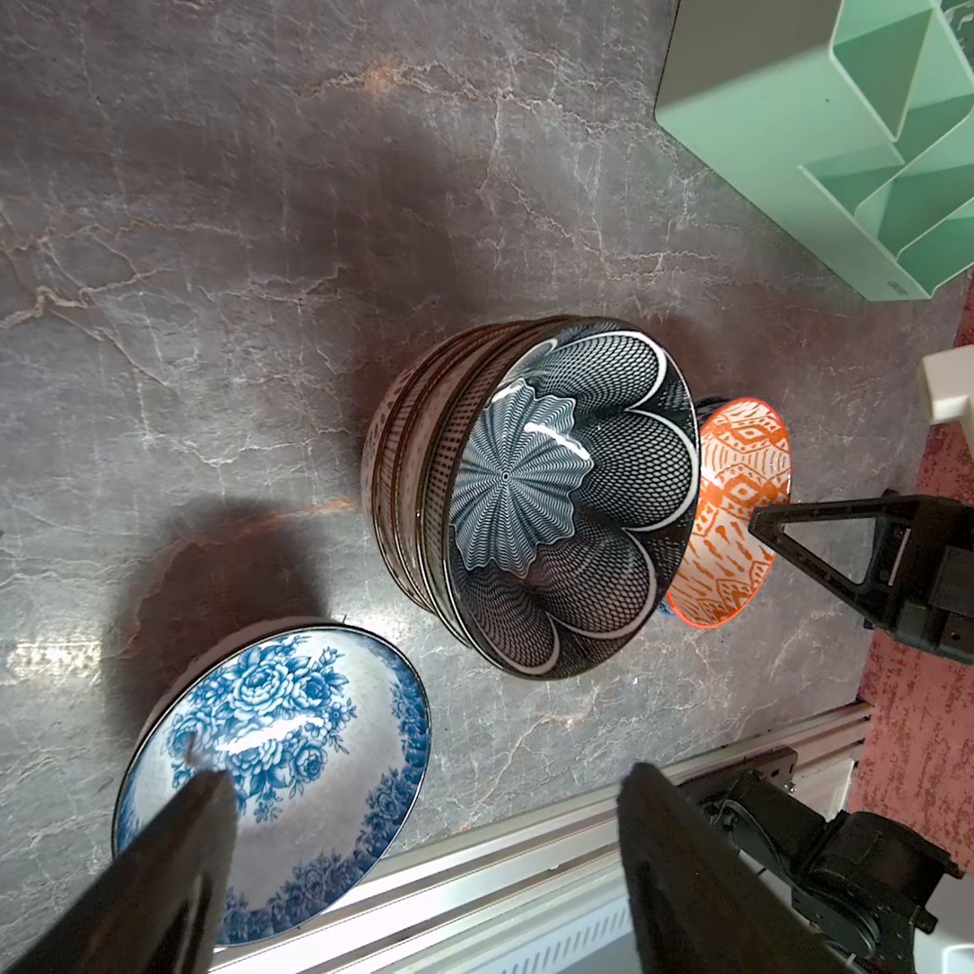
- the dark flower-shaped bowl at <561, 498> left/right of gripper: right
- TCP lateral offset to the blue-white floral bowl at <276, 760>: left by 0.066 m
- the blue-white floral bowl at <276, 760> depth along approach from the gripper tips: 0.104 m
- forward reach from the fingertips to the dark flower-shaped bowl at <561, 498>: 0.141 m
